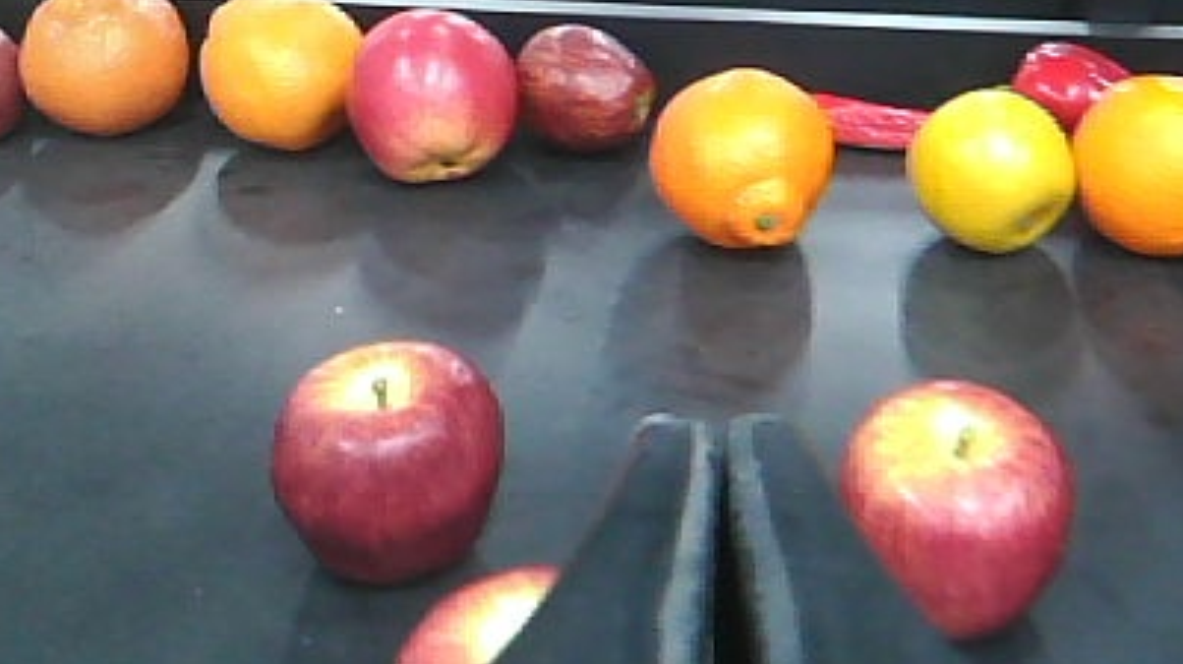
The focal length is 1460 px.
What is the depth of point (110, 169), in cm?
84.6
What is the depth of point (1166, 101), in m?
0.74
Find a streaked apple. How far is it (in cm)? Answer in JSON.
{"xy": [482, 615], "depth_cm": 39.8}
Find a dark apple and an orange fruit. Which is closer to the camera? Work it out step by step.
Dark apple: at (390, 429), depth ≈ 49.1 cm
Orange fruit: at (739, 143), depth ≈ 72.4 cm
Comparison: 49.1 < 72.4
Closer: dark apple
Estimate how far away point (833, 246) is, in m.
0.77
